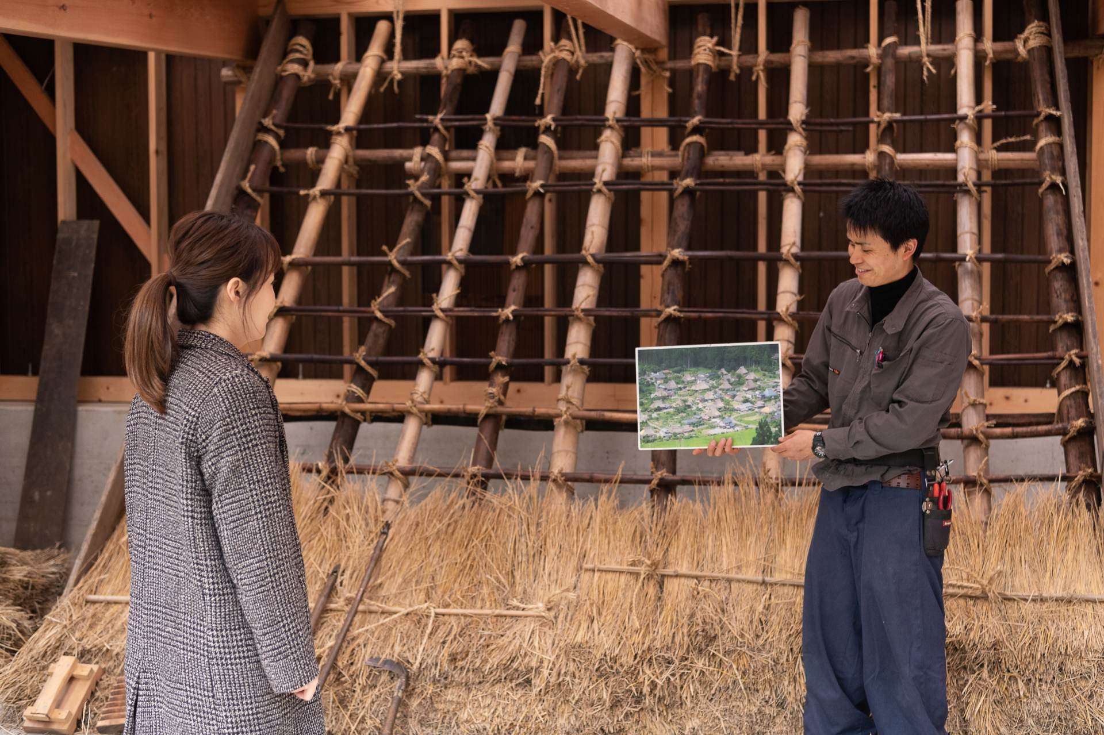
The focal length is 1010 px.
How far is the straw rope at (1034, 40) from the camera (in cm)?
400.4
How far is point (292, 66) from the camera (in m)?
4.488
